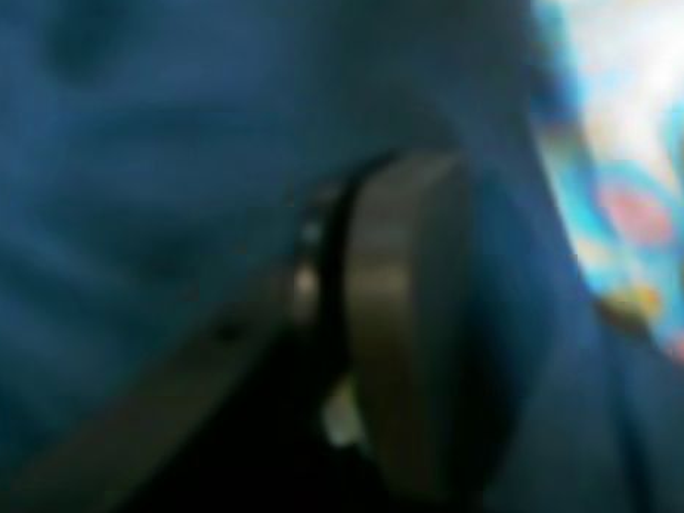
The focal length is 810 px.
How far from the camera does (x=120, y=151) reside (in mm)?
148

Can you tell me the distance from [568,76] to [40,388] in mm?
100

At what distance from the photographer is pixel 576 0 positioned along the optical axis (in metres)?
0.136

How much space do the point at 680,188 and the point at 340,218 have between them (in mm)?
65

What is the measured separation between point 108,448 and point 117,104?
8.5 cm

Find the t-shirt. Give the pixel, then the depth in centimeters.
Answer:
(3, 105), 15.4 centimeters

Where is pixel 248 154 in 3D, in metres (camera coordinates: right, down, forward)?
(-0.013, -0.016, 0.139)

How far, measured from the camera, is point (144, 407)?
8.0 cm

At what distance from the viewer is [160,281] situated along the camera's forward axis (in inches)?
5.68

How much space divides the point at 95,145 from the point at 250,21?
33 mm

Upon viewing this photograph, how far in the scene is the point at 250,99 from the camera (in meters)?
0.140

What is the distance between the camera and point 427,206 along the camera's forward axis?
3.65 inches

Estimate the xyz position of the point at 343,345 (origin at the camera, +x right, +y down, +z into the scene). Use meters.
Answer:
(0.001, 0.010, 0.095)

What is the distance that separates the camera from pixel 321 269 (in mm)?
92

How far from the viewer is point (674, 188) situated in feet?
0.421
